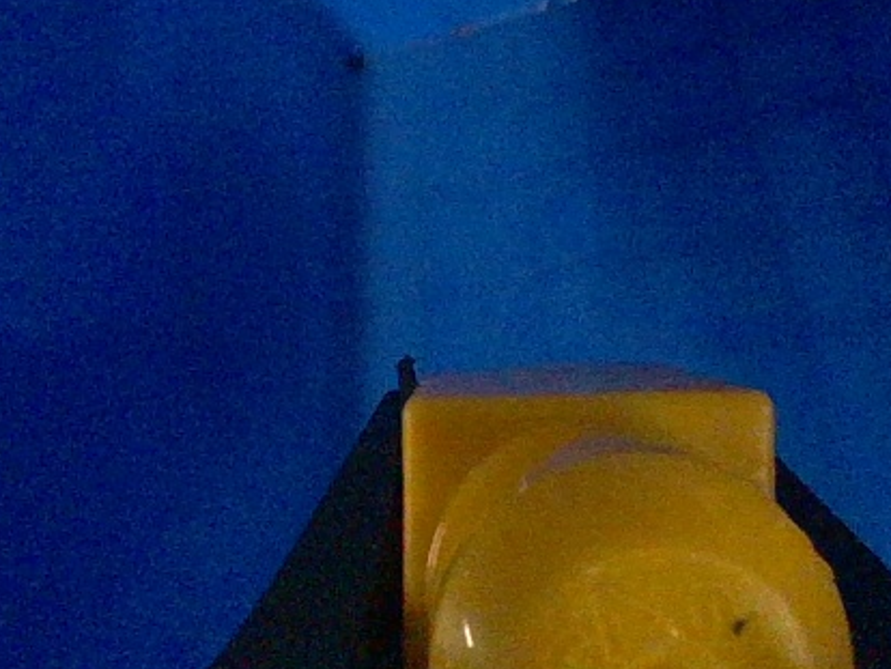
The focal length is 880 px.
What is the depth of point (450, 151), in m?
0.290
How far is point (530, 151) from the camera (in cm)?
27.7
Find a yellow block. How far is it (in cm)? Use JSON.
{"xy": [610, 568], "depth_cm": 6.1}
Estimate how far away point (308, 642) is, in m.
0.063
